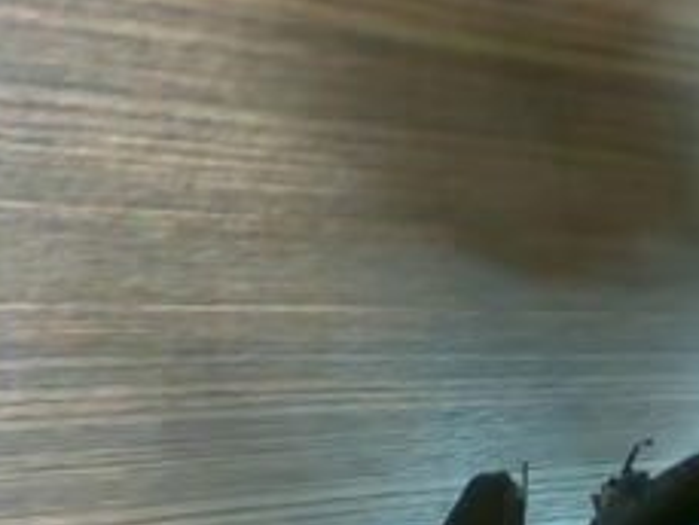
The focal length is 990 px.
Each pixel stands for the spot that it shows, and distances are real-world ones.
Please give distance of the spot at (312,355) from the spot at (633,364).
About 6.6 cm

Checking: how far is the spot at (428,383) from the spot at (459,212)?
About 3.2 cm

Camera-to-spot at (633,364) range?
About 19.3 cm

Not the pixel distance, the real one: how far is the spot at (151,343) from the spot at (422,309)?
About 4.4 cm

